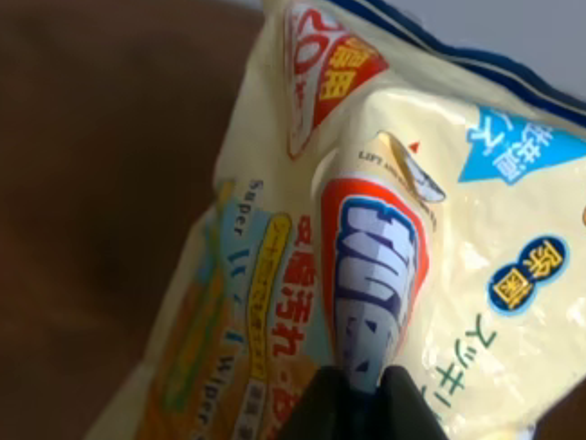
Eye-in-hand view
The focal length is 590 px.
<question>I'd like the distance from the camera to the surface at 76,114. [cm] Leave out the unit.</question>
<answer>47.3</answer>
<question>farther from camera: the surface at 514,18 or the surface at 112,91?</question>
<answer>surface at 514,18</answer>
<question>Which one is farther, camera-wise: the surface at 114,327 or the surface at 576,73?</question>
<answer>surface at 576,73</answer>
<question>Range to the surface at 73,165? [cm] Leave out the unit.</question>
<answer>45.4</answer>
<question>Could you estimate how far the surface at 381,435 is from the camera? [cm] Leave out the unit.</question>
<answer>7.9</answer>
<question>Between the surface at 381,435 and the surface at 112,91, how far is it? [cm] Leave out the unit.</question>
<answer>46.2</answer>
